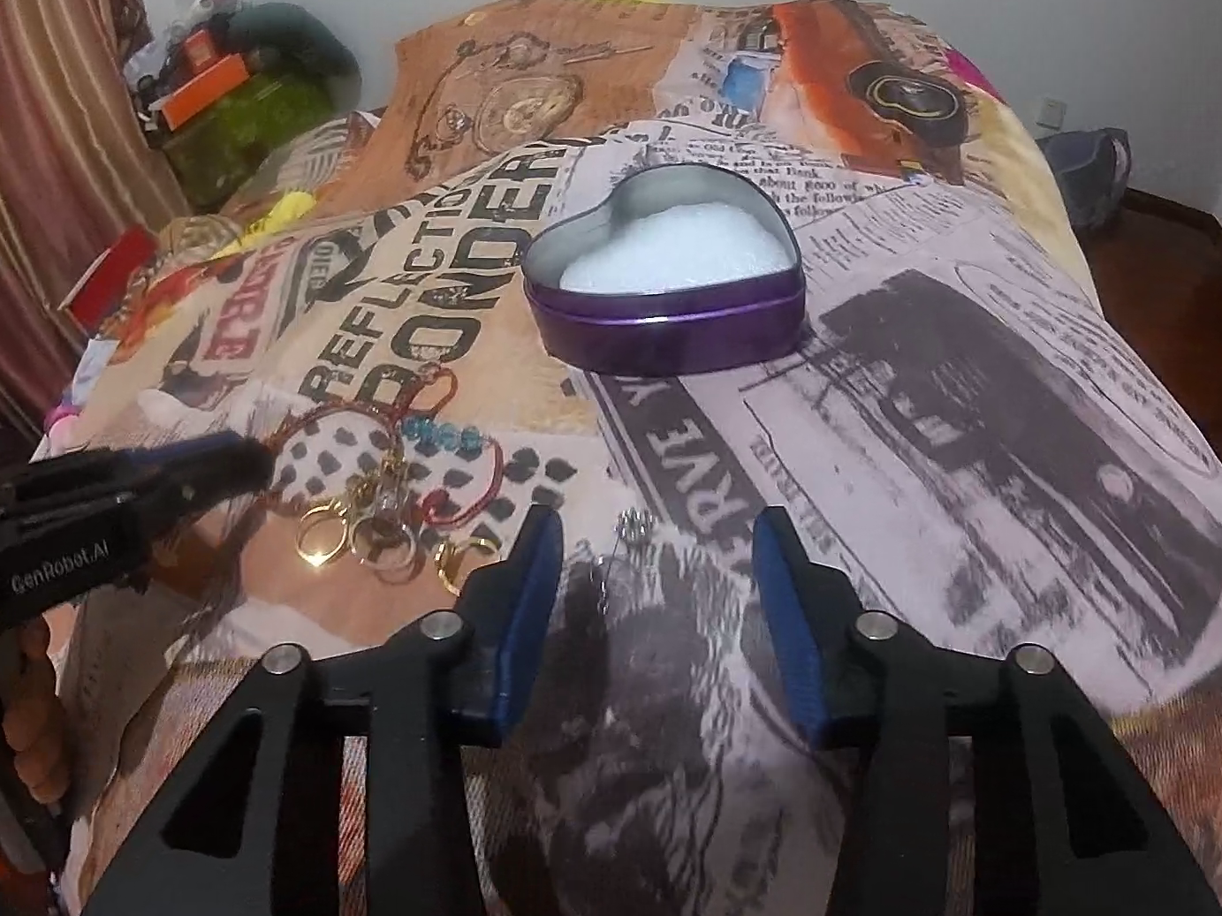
From this vantage point, how far off is the purple heart-shaped tin? No need to be exact. Write numbers in words.
Answer:
One hundred sixty-nine millimetres
Is the breadth of the purple heart-shaped tin smaller than 40 millimetres? True or false?
Answer:
False
